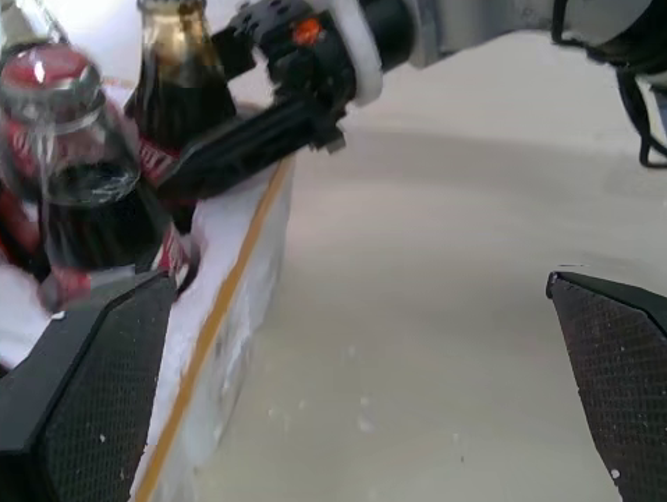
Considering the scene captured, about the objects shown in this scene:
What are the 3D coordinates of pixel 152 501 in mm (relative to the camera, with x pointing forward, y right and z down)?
(169, -57, 78)

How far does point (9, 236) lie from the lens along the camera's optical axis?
223 mm

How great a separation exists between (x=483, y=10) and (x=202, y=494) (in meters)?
0.26

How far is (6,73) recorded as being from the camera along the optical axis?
15.8 cm

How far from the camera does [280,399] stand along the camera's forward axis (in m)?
0.28

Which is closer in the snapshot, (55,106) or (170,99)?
(55,106)

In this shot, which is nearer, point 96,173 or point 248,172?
point 96,173

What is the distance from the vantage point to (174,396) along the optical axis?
17.9 cm

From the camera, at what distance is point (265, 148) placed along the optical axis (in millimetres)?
228

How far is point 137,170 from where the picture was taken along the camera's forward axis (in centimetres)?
19.1

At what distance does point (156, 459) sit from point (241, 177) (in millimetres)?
117

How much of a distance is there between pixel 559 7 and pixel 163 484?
0.836ft

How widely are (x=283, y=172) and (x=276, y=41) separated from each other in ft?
0.20

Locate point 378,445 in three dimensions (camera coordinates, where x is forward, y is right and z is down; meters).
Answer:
(0.266, 0.021, 0.094)

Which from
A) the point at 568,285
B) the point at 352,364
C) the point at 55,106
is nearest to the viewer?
the point at 568,285

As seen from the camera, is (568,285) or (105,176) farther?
(105,176)

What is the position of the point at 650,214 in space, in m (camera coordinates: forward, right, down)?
(0.394, 0.224, -0.026)

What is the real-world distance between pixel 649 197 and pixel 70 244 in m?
0.39

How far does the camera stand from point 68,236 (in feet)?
0.61

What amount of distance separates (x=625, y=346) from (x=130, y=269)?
0.17 metres

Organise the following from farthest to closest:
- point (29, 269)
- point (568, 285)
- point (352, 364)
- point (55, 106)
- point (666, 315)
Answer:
point (352, 364) > point (29, 269) > point (55, 106) > point (568, 285) > point (666, 315)

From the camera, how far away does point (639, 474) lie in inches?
3.03

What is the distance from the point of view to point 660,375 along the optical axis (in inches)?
2.86
